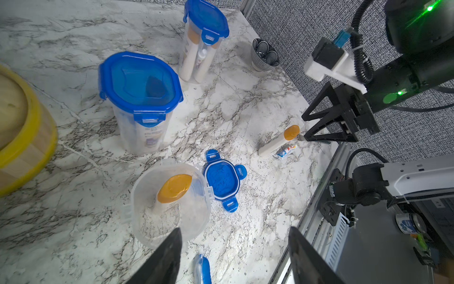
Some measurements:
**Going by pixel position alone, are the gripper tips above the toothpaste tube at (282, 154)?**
No

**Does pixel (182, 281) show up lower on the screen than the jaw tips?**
Yes

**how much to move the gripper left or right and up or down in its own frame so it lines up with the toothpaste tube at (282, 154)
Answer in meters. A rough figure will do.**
Right: 0.14 meters, then down: 0.14 meters

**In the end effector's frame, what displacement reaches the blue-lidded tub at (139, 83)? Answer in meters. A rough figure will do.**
Left: 0.11 meters, then up: 0.06 meters, then forward: 0.13 meters

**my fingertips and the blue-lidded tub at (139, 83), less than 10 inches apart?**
Yes

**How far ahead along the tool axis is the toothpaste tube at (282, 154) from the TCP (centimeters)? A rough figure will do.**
32 centimeters

